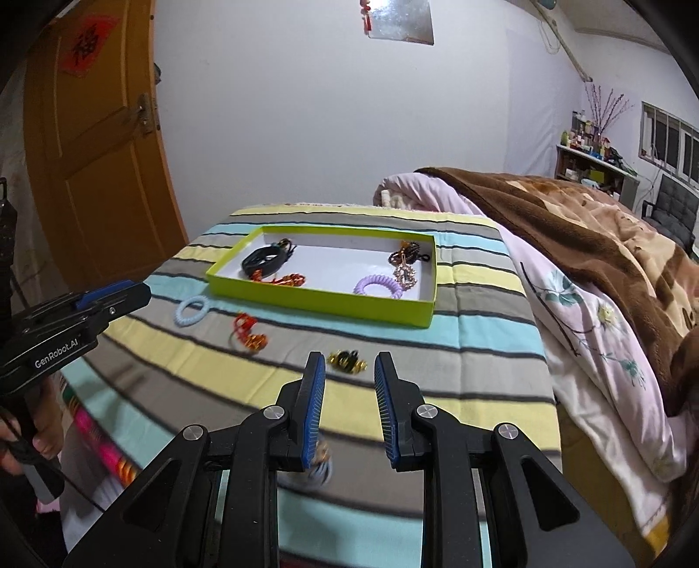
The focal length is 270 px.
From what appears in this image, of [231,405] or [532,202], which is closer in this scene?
[231,405]

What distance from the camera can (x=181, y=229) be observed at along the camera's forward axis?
0.99m

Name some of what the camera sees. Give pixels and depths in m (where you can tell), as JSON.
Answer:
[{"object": "gold-black clip", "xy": [347, 361], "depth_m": 0.227}, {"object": "green shallow box", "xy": [323, 302], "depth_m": 0.279}, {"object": "red knotted cord", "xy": [248, 334]}, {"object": "orange door", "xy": [91, 144]}, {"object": "brown blanket", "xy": [612, 236]}, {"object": "pale blue coil tie", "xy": [192, 310]}]

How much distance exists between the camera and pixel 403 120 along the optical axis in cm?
123.8

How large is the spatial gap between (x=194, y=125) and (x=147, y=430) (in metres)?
1.42

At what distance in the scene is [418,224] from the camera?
46.1 cm

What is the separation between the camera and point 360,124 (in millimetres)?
1214

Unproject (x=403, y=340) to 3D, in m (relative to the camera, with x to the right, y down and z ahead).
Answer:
(0.054, 0.045, 0.254)

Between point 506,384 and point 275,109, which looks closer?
point 506,384

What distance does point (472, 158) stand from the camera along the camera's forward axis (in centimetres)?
144.5

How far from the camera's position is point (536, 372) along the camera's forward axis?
7.89 inches

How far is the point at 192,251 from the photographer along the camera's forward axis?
0.45m

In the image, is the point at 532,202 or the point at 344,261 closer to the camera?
the point at 344,261

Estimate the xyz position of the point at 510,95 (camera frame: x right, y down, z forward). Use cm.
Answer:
(110.2, -134.6, 119.4)

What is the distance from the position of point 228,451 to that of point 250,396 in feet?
0.53

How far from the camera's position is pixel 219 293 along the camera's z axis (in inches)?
12.72

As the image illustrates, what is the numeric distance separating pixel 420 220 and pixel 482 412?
1.227ft

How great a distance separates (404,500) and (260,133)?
57.07 inches
